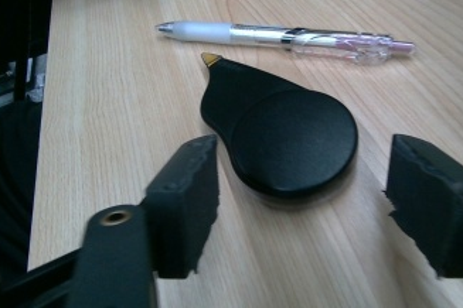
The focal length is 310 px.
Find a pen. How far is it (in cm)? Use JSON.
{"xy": [366, 48], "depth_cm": 14.7}
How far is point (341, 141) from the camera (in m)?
0.117
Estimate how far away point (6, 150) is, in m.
0.248
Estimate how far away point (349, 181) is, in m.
0.120
